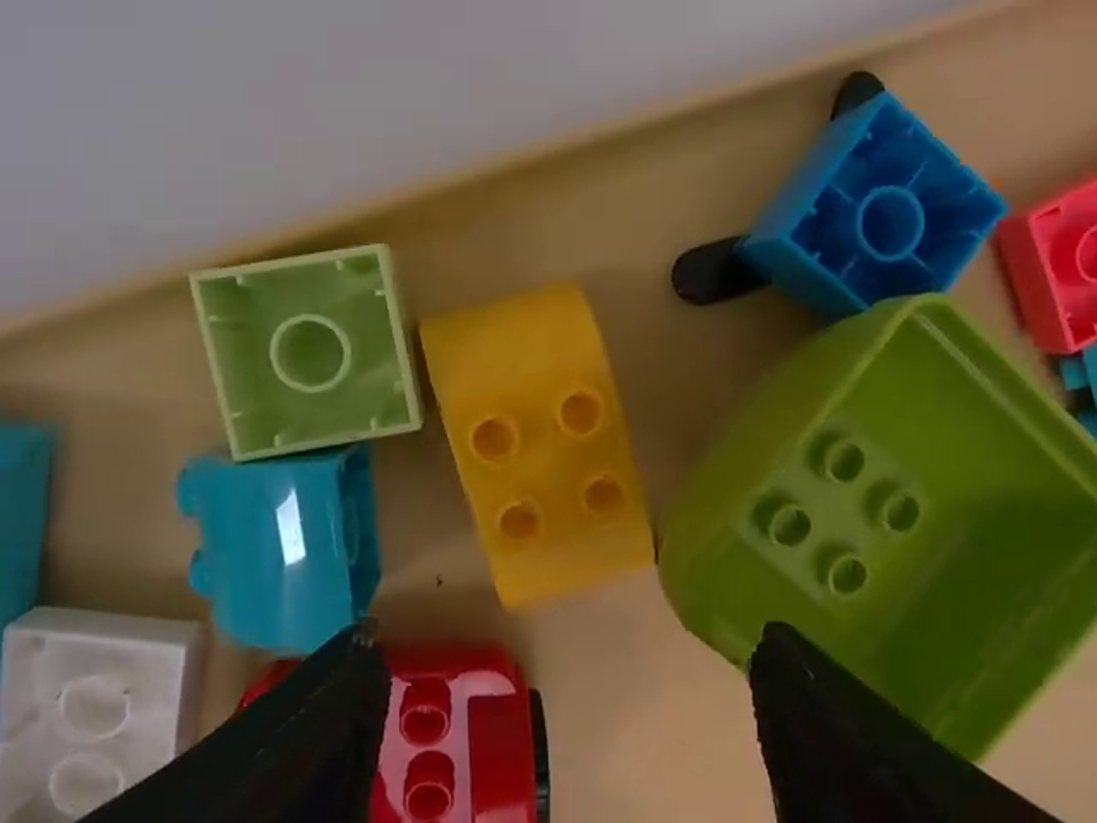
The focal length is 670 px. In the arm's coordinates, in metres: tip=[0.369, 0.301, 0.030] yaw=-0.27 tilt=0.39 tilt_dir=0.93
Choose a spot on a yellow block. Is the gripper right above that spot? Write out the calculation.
Yellow block: pixel (545, 444)
Where the gripper would land: (540, 583)
Error right in the picture ≈ 0.001 m
Error up in the picture ≈ 0.026 m
Picture right, in the arm's axes = (cos(yaw), sin(yaw)) = (cos(-0.27), sin(-0.27)) = (0.964, -0.267)
Picture up, in the arm's axes = (-sin(yaw), cos(yaw)) = (0.267, 0.964)
Move = error right × picture right + error up × picture up = 0.001 × (0.964, -0.267) + 0.026 × (0.267, 0.964) = (0.008, 0.025) m
New position = tip + move = (0.369, 0.301) + (0.008, 0.025) = (0.377, 0.326) m
Length of the move = √(0.008² + 0.025²) = 0.026 m
Lined up (within 0.02 m)? 0.026 ≥ 0.02, so no
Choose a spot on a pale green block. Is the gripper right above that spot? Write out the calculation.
Pale green block: pixel (309, 350)
Where the gripper would land: (540, 583)
Error right in the picture ≈ -0.041 m
Error up in the picture ≈ 0.044 m
Picture right, in the arm's axes = (cos(yaw), sin(yaw)) = (cos(-0.27), sin(-0.27)) = (0.964, -0.267)
Picture up, in the arm's axes = (-sin(yaw), cos(yaw)) = (0.267, 0.964)
Move = error right × picture right + error up × picture up = -0.041 × (0.964, -0.267) + 0.044 × (0.267, 0.964) = (-0.028, 0.053) m
New position = tip + move = (0.369, 0.301) + (-0.028, 0.053) = (0.341, 0.354) m
Length of the move = √((-0.028)² + 0.053²) = 0.060 m
Lined up (within 0.02 m)? 0.060 ≥ 0.02, so no
